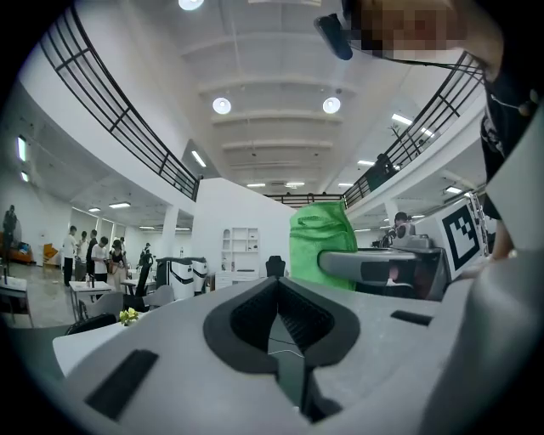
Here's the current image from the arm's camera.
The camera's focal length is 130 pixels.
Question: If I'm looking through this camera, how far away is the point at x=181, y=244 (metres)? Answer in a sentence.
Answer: Seen from the camera, the point at x=181, y=244 lies at a depth of 5.2m.

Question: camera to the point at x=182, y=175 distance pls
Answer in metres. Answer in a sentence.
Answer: Measured from the camera, the point at x=182, y=175 is 3.4m away.

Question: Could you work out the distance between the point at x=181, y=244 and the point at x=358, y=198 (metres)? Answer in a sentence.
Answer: Between the point at x=181, y=244 and the point at x=358, y=198, the distance is 7.9m.

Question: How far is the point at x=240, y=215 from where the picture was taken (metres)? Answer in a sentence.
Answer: In this image, the depth of the point at x=240, y=215 is roughly 3.5m.

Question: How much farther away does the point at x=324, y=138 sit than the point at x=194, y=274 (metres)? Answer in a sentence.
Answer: Seen from the camera, the point at x=324, y=138 lies further off than the point at x=194, y=274 by about 2.6m.

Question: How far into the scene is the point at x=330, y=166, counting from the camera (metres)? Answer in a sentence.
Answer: Relative to the camera, the point at x=330, y=166 sits at a depth of 6.1m.

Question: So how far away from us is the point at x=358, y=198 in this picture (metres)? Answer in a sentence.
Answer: The camera's distance to the point at x=358, y=198 comes out to 4.4m.

